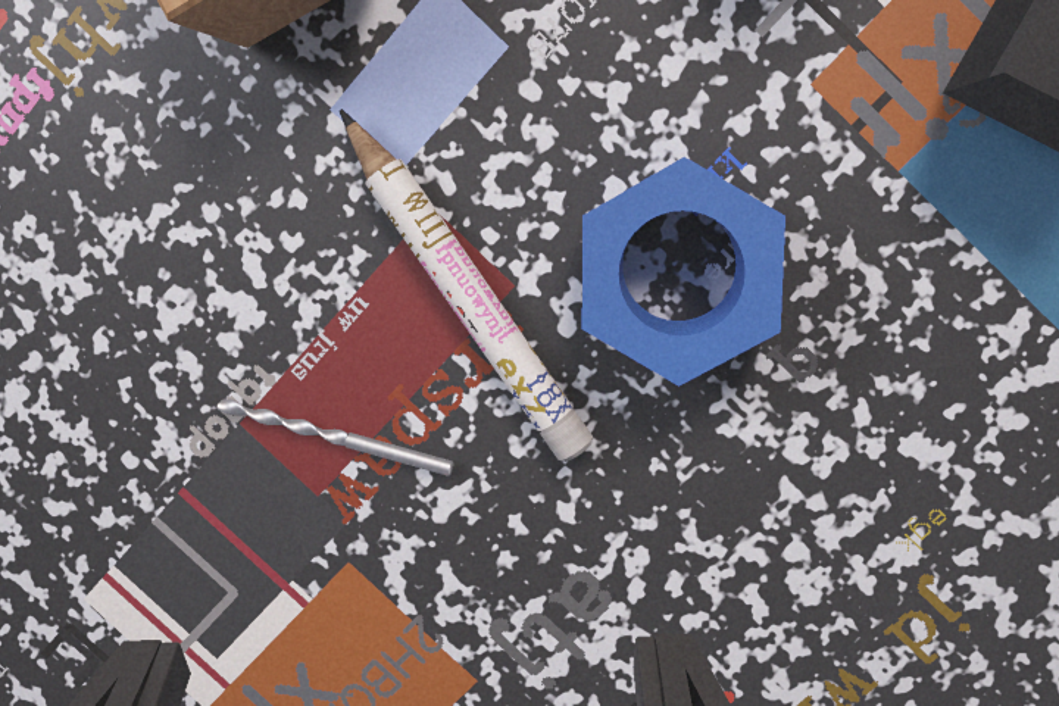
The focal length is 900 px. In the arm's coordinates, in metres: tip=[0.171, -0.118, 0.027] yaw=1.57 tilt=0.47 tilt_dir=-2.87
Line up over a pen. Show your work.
Pen: pixel (469, 294)
Spot straight below the gripper: (522, 442)
Offset right in the image ≈ -0.010 m
Offset up in the image ≈ 0.034 m
Image right, in the arm's axes = (cos(yaw), sin(yaw)) = (cos(1.57), sin(1.57)) = (0.001, 1.000)
Image up, in the arm's axes = (-sin(yaw), cos(yaw)) = (-1.000, 0.001)
Move = offset right × image right + offset up × image up = -0.010 × (0.001, 1.000) + 0.034 × (-1.000, 0.001) = (-0.034, -0.010) m
Target = tip + move = (0.171, -0.118) + (-0.034, -0.010) = (0.137, -0.128) m
Length of the move = √((-0.034)² + (-0.010)²) = 0.035 m
Lined up to begin with (within 0.02 m)? 0.035 ≥ 0.02, so no
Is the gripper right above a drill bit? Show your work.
Drill bit: pixel (343, 439)
Spot straight below the gripper: (522, 442)
Offset right in the image ≈ -0.041 m
Offset up in the image ≈ 0.000 m
Image right, in the arm's axes = (cos(yaw), sin(yaw)) = (cos(1.57), sin(1.57)) = (0.001, 1.000)
Image up, in the arm's axes = (-sin(yaw), cos(yaw)) = (-1.000, 0.001)
Move = offset right × image right + offset up × image up = -0.041 × (0.001, 1.000) + 0.000 × (-1.000, 0.001) = (0.000, -0.041) m
Target = tip + move = (0.171, -0.118) + (0.000, -0.041) = (0.171, -0.159) m
Length of the move = √(0.000² + (-0.041)²) = 0.041 m
Lined up (within 0.02 m)? 0.041 ≥ 0.02, so no
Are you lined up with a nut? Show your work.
Nut: pixel (703, 333)
Spot straight below the gripper: (522, 442)
Offset right in the image ≈ 0.039 m
Offset up in the image ≈ 0.029 m
Image right, in the arm's axes = (cos(yaw), sin(yaw)) = (cos(1.57), sin(1.57)) = (0.001, 1.000)
Image up, in the arm's axes = (-sin(yaw), cos(yaw)) = (-1.000, 0.001)
Move = offset right × image right + offset up × image up = 0.039 × (0.001, 1.000) + 0.029 × (-1.000, 0.001) = (-0.029, 0.039) m
Target = tip + move = (0.171, -0.118) + (-0.029, 0.039) = (0.142, -0.079) m
Length of the move = √((-0.029)² + 0.039²) = 0.049 m
Lined up (within 0.02 m)? 0.049 ≥ 0.02, so no
